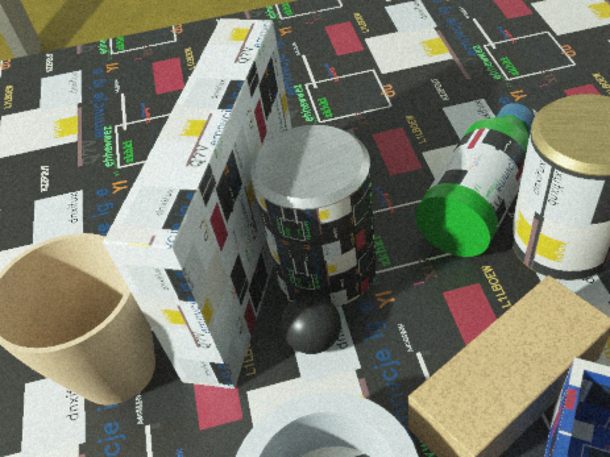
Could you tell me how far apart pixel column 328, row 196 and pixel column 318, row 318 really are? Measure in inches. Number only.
3.2

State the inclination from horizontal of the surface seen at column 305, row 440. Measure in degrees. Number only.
90

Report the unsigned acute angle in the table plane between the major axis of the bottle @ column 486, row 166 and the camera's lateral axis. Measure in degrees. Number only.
59

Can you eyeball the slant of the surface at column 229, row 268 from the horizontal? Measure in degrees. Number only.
90

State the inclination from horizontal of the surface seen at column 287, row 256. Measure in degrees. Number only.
90

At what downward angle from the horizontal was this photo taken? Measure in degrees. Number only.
47

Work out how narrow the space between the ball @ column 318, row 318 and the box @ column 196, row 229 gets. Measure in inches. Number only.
1.0

